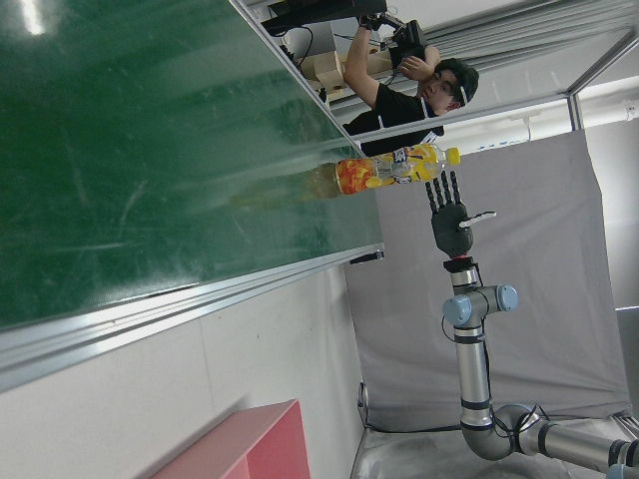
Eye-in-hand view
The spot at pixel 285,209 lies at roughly 0.5 m from the camera.
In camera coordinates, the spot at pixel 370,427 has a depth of 1.7 m.
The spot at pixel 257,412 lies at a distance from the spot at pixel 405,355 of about 1.1 m.
